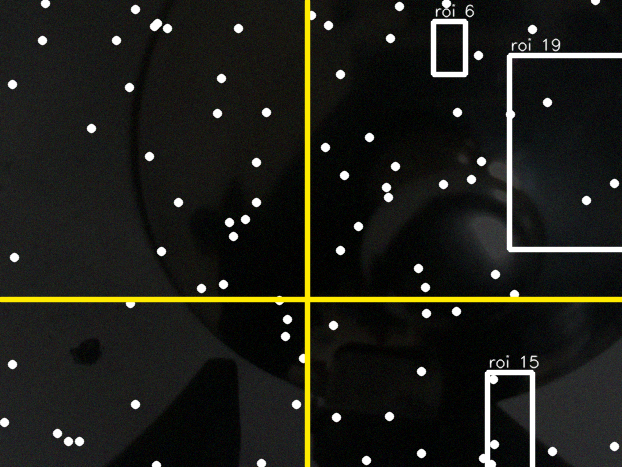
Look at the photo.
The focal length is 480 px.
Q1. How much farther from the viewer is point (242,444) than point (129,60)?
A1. 4.3 cm

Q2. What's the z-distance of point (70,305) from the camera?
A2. 15.6 cm

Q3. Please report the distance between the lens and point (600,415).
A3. 16.4 cm

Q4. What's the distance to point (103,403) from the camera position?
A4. 16.8 cm

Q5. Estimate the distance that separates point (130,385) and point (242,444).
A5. 4.4 cm

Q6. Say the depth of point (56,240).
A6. 14.8 cm

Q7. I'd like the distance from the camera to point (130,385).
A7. 16.5 cm

